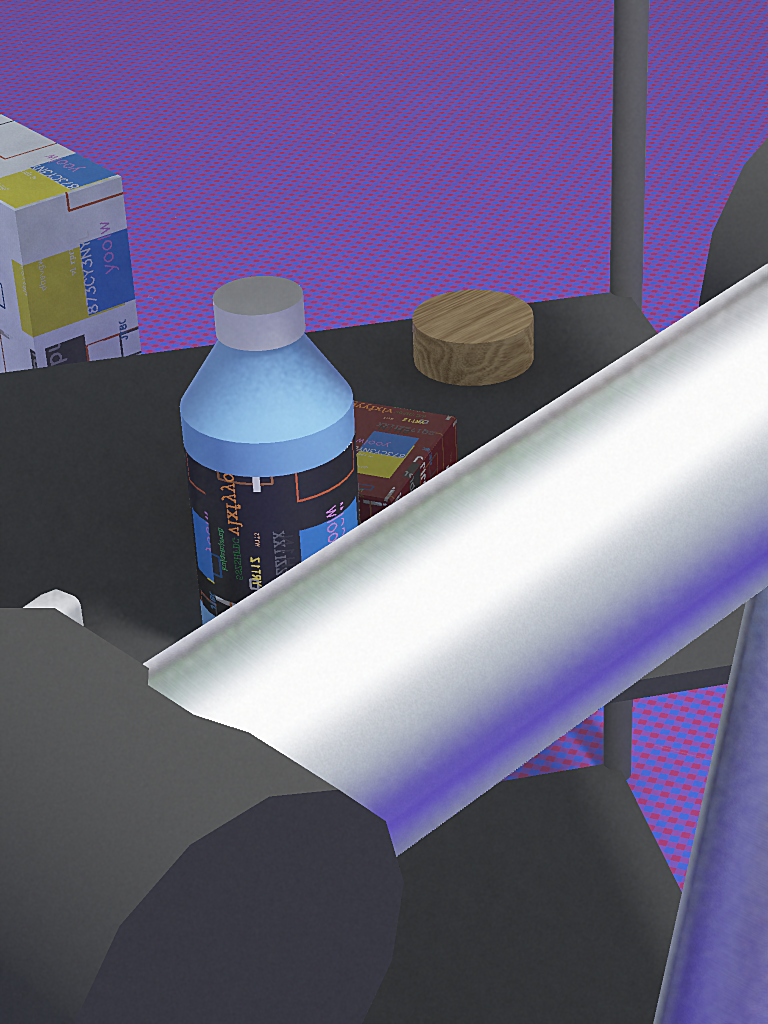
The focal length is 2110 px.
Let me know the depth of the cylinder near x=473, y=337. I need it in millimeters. That's 909 mm.
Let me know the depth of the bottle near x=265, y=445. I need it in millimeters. That's 697 mm.
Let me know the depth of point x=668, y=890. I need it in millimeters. That's 1046 mm.
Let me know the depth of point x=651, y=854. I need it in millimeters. That's 1070 mm.
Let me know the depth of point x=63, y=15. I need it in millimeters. That's 2282 mm.
